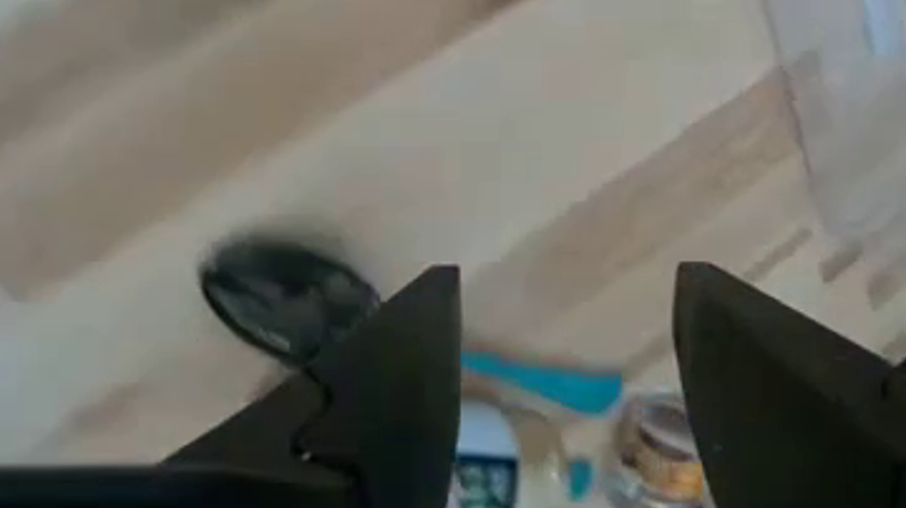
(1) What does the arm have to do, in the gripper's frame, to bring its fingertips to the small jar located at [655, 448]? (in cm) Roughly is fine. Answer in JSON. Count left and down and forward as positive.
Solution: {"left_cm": -6, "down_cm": 19, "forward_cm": 20}
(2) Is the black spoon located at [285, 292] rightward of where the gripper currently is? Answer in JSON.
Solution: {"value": false}
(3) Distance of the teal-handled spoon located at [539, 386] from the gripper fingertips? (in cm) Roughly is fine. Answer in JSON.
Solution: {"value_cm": 26}
